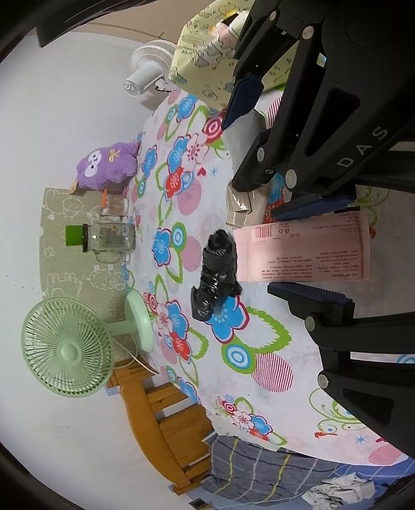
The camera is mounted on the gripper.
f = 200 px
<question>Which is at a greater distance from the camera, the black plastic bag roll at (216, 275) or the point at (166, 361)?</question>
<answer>The point at (166, 361) is farther.</answer>
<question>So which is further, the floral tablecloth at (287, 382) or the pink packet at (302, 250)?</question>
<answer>The floral tablecloth is the farther one.</answer>
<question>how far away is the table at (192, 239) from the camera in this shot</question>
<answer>Around 0.292 m.</answer>
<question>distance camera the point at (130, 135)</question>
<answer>Roughly 0.617 m.</answer>
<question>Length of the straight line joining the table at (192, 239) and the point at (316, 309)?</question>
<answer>Roughly 0.237 m in a straight line.</answer>
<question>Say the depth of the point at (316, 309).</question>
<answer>About 0.076 m from the camera.</answer>
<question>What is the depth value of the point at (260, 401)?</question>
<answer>Maybe 0.204 m.</answer>
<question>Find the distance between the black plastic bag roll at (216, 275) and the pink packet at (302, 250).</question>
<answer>It's about 0.122 m.</answer>
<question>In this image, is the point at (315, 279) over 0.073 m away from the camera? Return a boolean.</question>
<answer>True</answer>
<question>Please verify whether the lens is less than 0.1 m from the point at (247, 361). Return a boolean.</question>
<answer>False</answer>
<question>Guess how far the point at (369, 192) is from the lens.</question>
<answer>I'd estimate 0.121 m.</answer>
